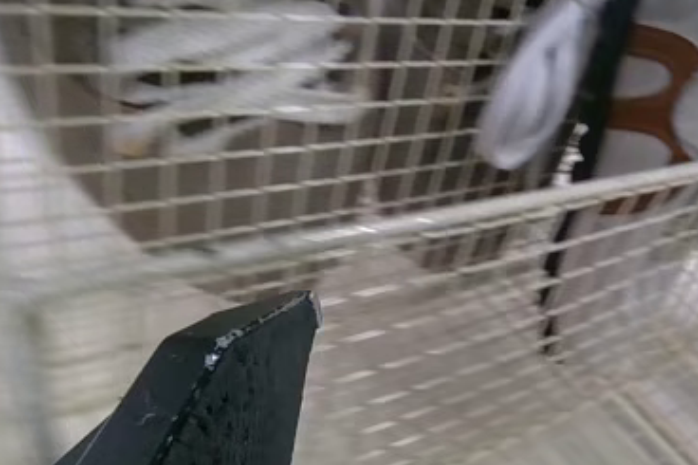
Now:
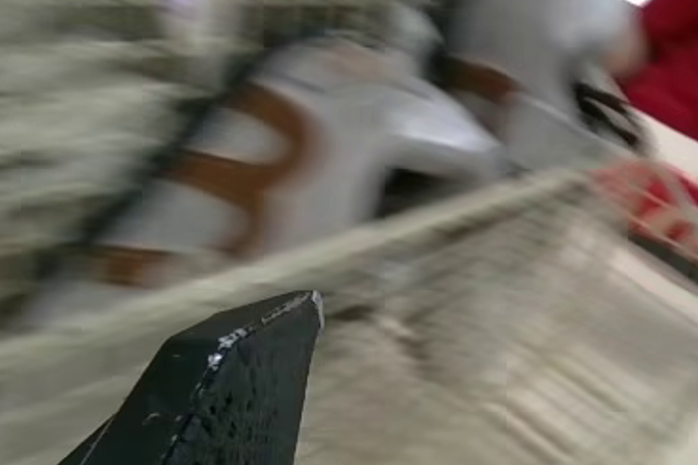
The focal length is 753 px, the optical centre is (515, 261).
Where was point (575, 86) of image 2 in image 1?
out of view
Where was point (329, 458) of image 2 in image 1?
[447, 421]
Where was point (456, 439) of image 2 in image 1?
[576, 424]
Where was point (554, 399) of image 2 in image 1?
[683, 399]
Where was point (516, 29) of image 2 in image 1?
out of view
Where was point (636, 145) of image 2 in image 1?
out of view
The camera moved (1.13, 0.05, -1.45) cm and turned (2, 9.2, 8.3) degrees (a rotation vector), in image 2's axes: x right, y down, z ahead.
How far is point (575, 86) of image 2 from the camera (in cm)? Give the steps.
In image 1: out of view, so can't triangulate
Estimated depth ≈ 24.9 cm
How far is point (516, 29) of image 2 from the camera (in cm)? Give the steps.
In image 1: out of view, so can't triangulate
Estimated depth ≈ 23.2 cm
